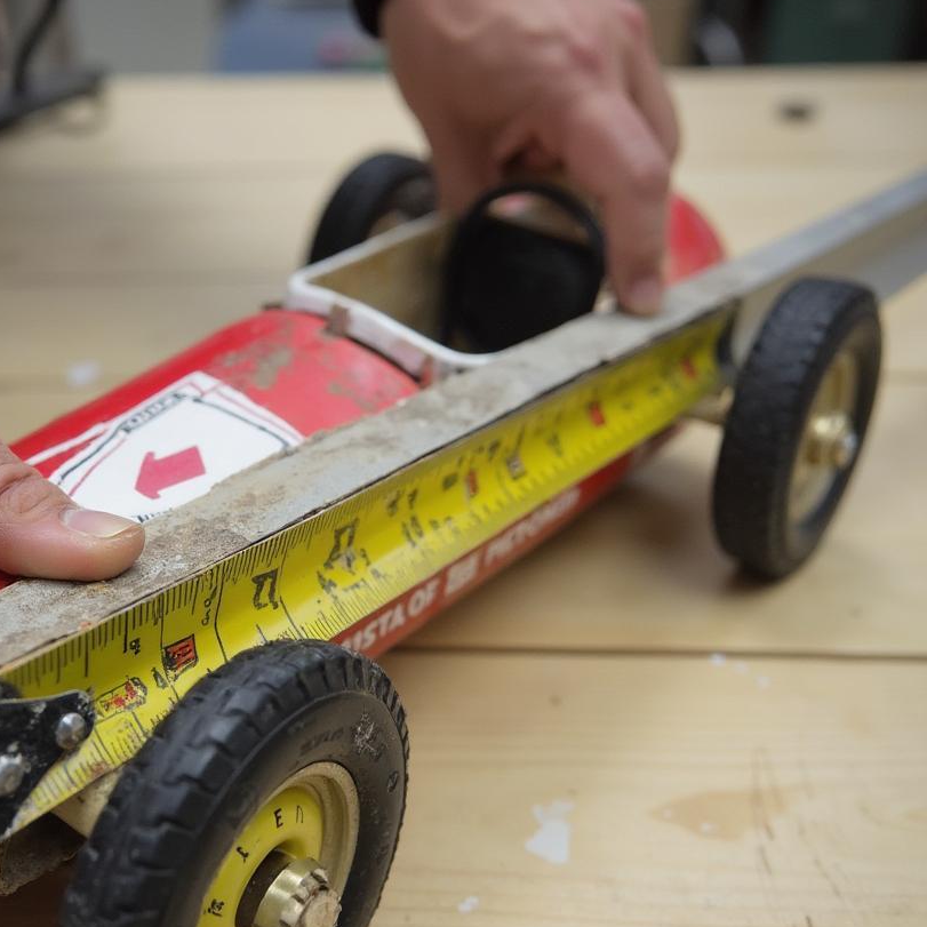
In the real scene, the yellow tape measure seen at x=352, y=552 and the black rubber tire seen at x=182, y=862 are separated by 9.8 cm, point to point.
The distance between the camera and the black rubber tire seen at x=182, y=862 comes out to 31.7 cm.
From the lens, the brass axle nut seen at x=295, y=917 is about 34.4 cm away.
